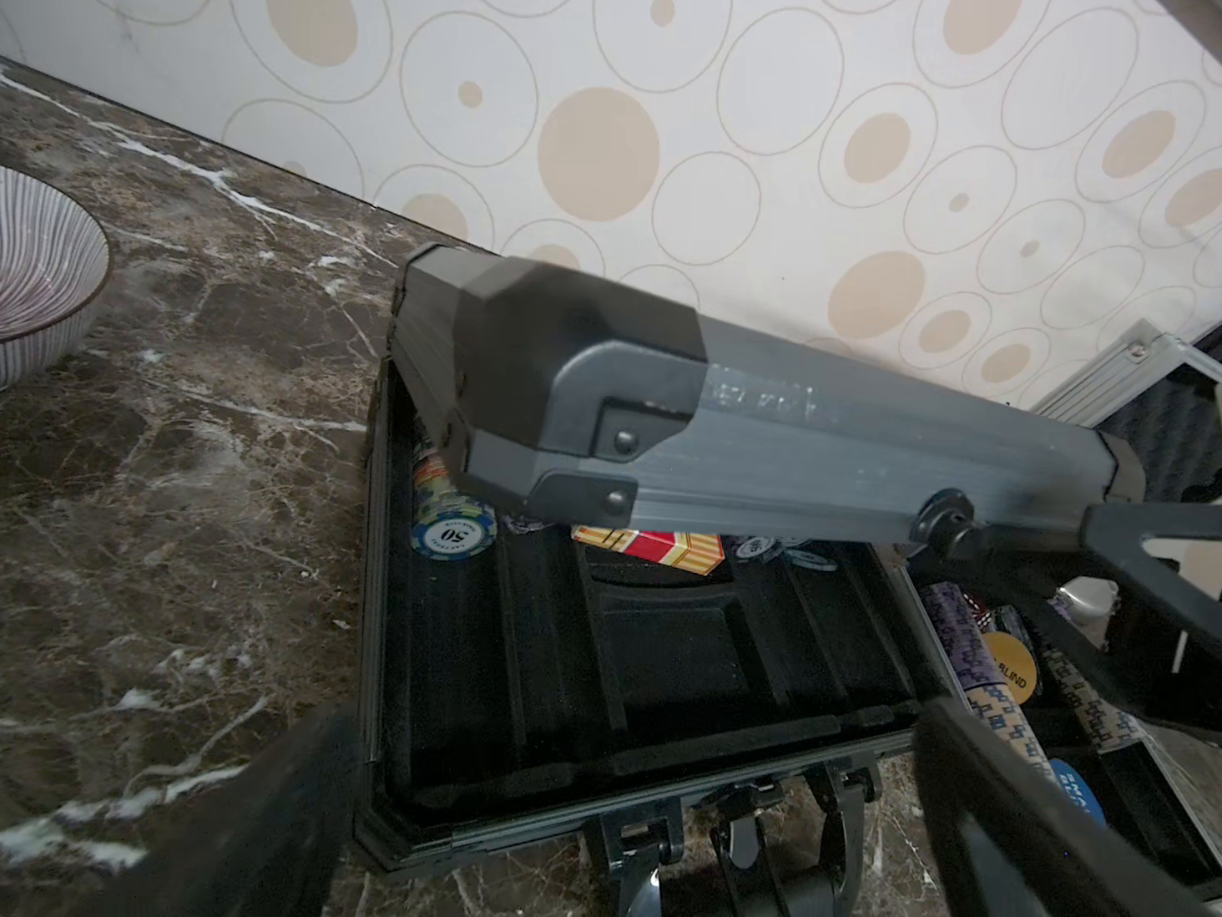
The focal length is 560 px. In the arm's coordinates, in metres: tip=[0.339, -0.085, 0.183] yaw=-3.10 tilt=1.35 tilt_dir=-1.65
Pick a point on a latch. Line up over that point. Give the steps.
Latch: pixel (638, 874)
Spot straight below the gripper: below the picture
Offset right in the picture ≈ 0.075 m
Offset up in the picture ≈ 0.012 m
Picture right, in the arm's axes = (cos(yaw), sin(yaw)) = (cos(-3.10), sin(-3.10)) = (-0.999, -0.042)
Picture up, in the arm's axes = (-sin(yaw), cos(yaw)) = (0.042, -0.999)
Move = offset right × picture right + offset up × picture up = 0.075 × (-0.999, -0.042) + 0.012 × (0.042, -0.999) = (-0.074, -0.015) m
New position = tip + move = (0.339, -0.085) + (-0.074, -0.015) = (0.265, -0.100) m
Distance to move = √((-0.074)² + (-0.015)²) = 0.076 m
Lined up before moving (within 0.02 m)? 0.076 ≥ 0.02, so no
